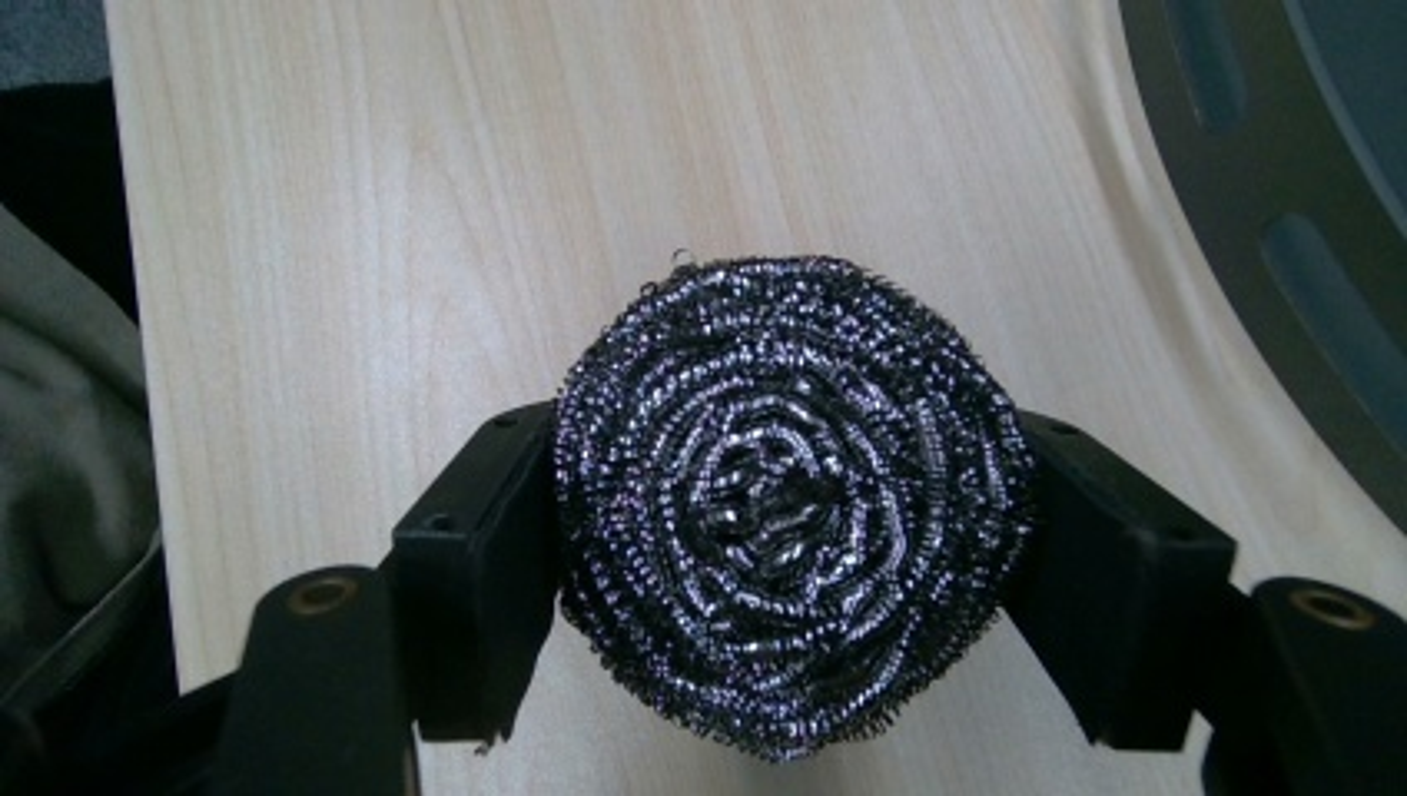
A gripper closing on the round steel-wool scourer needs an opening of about 48mm.
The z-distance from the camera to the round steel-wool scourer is 66mm.
